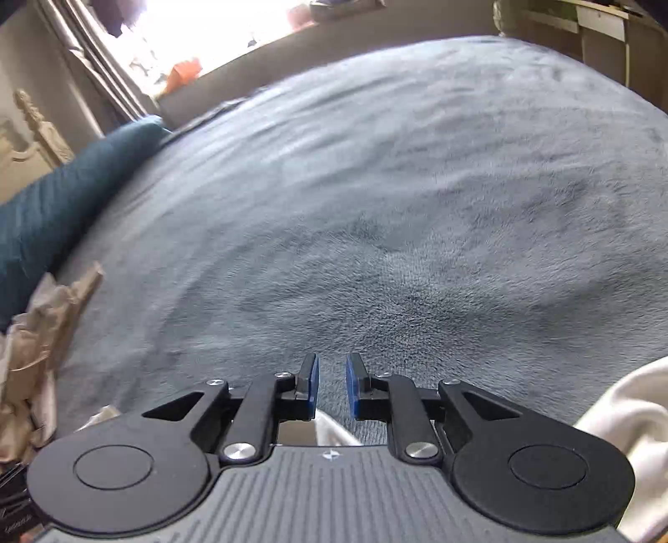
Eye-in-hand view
Q: Calculate the distance from the point at (206, 518) to the point at (458, 357).
(A) 11.1 centimetres (B) 18.0 centimetres (C) 6.9 centimetres (D) 4.3 centimetres
A: (B) 18.0 centimetres
Q: Calculate the distance from the point at (224, 220) to the point at (404, 247).
(A) 24.8 centimetres (B) 5.9 centimetres (C) 51.1 centimetres (D) 12.1 centimetres
A: (A) 24.8 centimetres
Q: Calculate the distance from the point at (243, 269) to the point at (438, 311).
(A) 19.9 centimetres (B) 10.0 centimetres
A: (A) 19.9 centimetres
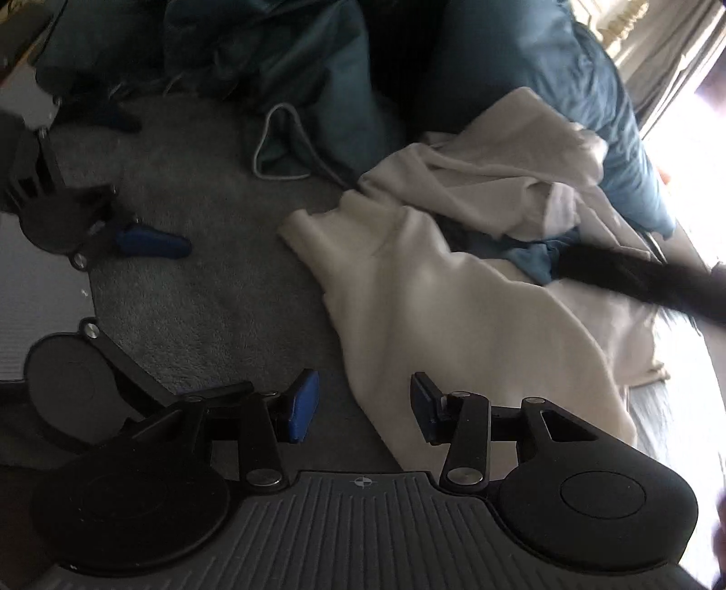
Q: Calculate the distance from the point at (246, 179) to the point at (483, 192).
(A) 17.2 centimetres (B) 4.8 centimetres (C) 9.1 centimetres (D) 2.5 centimetres
A: (A) 17.2 centimetres
Q: Calculate the distance from the point at (289, 211) to the point at (168, 381).
(A) 31.0 centimetres (B) 14.5 centimetres
A: (B) 14.5 centimetres
Q: Calculate the distance from the point at (503, 89) to the point at (183, 298).
(A) 29.7 centimetres (B) 55.5 centimetres (C) 15.9 centimetres
A: (A) 29.7 centimetres
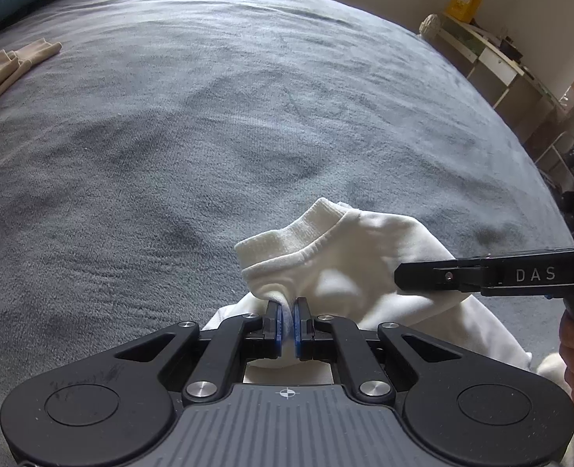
Q: Calculate the distance from the point at (80, 97) to the point at (432, 271).
(A) 67.2 centimetres (B) 37.0 centimetres (C) 20.4 centimetres
A: (B) 37.0 centimetres
Q: Calculate the distance from the point at (82, 142) to the point at (514, 86).
(A) 160.1 centimetres (B) 110.9 centimetres
A: (A) 160.1 centimetres
Q: Calculate the distance from the point at (340, 286) to the point at (441, 358).
(A) 9.0 centimetres (B) 15.8 centimetres (C) 27.8 centimetres
A: (A) 9.0 centimetres
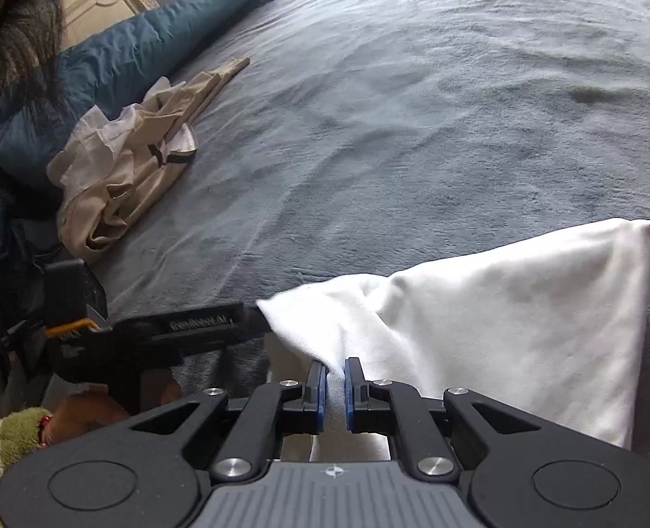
Q: Calculate the distance from the point at (322, 253) to the point at (211, 52).
(A) 21.4 centimetres (B) 90.6 centimetres (C) 10.4 centimetres (D) 44.0 centimetres
A: (B) 90.6 centimetres
Q: Calculate the distance from the point at (276, 100) to the point at (351, 115).
(A) 16.5 centimetres (B) 10.1 centimetres (C) 6.1 centimetres
A: (A) 16.5 centimetres
Q: Calculate the distance from the point at (96, 344) to the point at (496, 336).
(A) 13.6 centimetres (B) 25.7 centimetres
A: (B) 25.7 centimetres
